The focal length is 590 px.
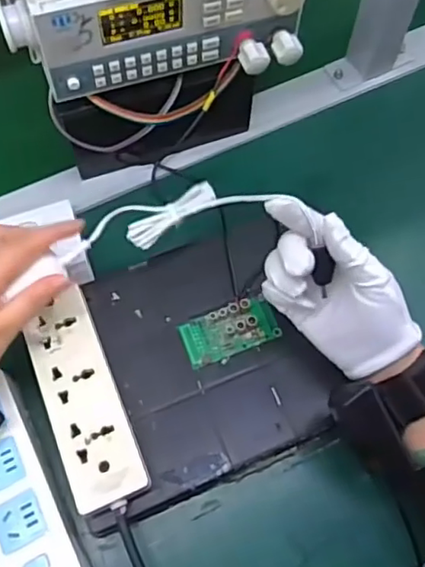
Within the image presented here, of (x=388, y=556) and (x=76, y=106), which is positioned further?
(x=76, y=106)

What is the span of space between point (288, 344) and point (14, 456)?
8.99 inches

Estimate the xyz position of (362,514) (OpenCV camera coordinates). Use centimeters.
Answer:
(11.3, 17.3, 45.9)

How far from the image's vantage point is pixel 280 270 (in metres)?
0.41

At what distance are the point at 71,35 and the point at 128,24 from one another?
0.04 meters

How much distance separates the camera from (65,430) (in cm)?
44.2

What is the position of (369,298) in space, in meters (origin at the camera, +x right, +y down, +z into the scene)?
(0.107, 0.010, 0.403)

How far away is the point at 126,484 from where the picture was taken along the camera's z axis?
42.7cm

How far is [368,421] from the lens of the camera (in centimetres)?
41.4

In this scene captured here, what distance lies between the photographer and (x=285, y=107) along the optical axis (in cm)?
61.9

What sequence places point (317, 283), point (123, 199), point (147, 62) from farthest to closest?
point (123, 199) → point (147, 62) → point (317, 283)

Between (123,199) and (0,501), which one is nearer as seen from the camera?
(0,501)

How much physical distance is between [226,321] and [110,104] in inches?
8.07

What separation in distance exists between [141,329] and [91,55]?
0.22 metres

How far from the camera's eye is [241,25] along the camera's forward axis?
1.534 feet

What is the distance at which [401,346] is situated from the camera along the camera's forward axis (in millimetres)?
411

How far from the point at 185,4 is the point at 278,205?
176mm

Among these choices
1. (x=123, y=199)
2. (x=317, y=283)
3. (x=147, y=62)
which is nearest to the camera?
(x=317, y=283)

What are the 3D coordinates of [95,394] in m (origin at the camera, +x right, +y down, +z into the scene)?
(-0.087, 0.082, 0.453)

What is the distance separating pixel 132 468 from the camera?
429 mm

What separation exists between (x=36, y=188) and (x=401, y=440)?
1.288ft

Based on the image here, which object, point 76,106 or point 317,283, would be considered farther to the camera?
point 76,106

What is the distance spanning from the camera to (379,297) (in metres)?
0.40
